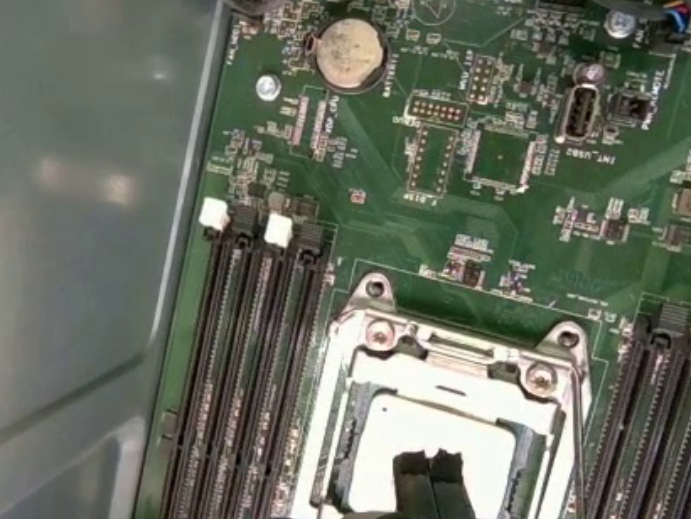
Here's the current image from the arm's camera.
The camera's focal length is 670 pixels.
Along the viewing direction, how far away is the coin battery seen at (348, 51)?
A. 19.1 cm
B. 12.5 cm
A

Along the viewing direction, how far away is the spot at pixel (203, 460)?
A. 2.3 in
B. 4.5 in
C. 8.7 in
C

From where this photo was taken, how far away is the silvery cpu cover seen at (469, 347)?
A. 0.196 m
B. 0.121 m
A

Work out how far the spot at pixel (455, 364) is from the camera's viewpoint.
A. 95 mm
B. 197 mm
B

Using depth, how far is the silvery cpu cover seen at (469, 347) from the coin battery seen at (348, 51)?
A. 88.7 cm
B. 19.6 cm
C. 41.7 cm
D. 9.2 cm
D

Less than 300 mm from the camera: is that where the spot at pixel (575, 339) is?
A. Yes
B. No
A

